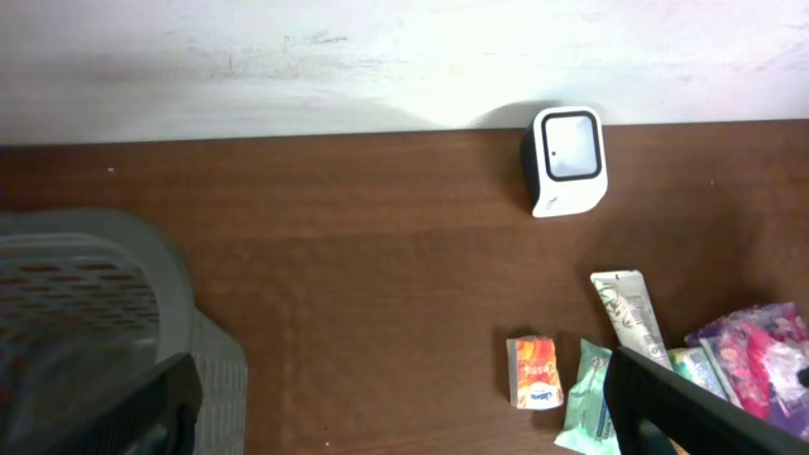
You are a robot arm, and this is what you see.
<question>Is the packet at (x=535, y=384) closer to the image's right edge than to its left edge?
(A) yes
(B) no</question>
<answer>(A) yes</answer>
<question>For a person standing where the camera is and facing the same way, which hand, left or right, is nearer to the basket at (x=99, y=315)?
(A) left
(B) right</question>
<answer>(A) left</answer>
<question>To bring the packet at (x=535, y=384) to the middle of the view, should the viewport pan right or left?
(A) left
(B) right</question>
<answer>(B) right</answer>
